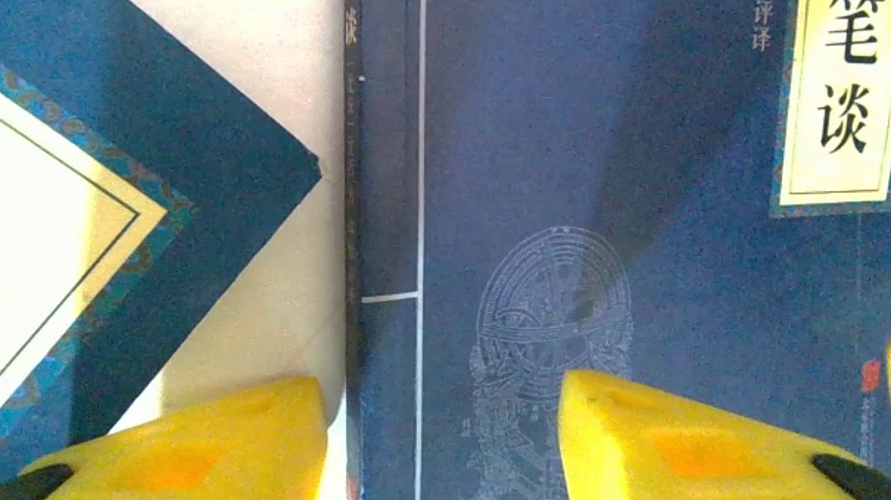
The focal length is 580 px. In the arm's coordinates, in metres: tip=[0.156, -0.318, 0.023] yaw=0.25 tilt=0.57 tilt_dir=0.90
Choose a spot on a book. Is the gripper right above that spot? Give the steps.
Book: at (589, 128)
Going straight down, the gripper lands at: (436, 398)
Error right in the image ≈ 0.030 m
Error up in the image ≈ 0.043 m
Image right, in the arm's axes = (cos(yaw), sin(yaw)) = (cos(0.25), sin(0.25)) = (0.969, 0.247)
Image up, in the arm's axes = (-sin(yaw), cos(yaw)) = (-0.247, 0.969)
Move = error right * image right + error up * image up = 0.030 * (0.969, 0.247) + 0.043 * (-0.247, 0.969) = (0.018, 0.049) m
Target = tip + move = (0.156, -0.318) + (0.018, 0.049) = (0.174, -0.269) m
Length of the move = sqrt(0.018^2 + 0.049^2) = 0.052 m
Lined up (within 0.02 m)? 0.052 >= 0.02, so no
